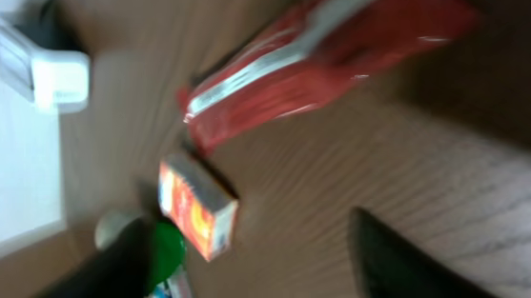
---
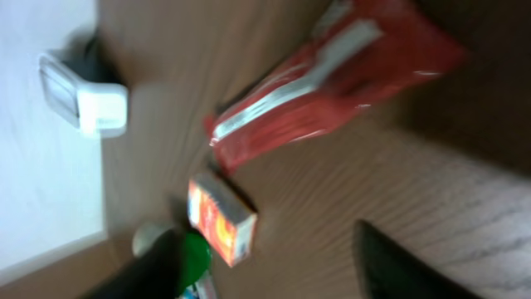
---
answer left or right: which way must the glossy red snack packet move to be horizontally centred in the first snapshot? left
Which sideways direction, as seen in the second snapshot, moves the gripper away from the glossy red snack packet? left
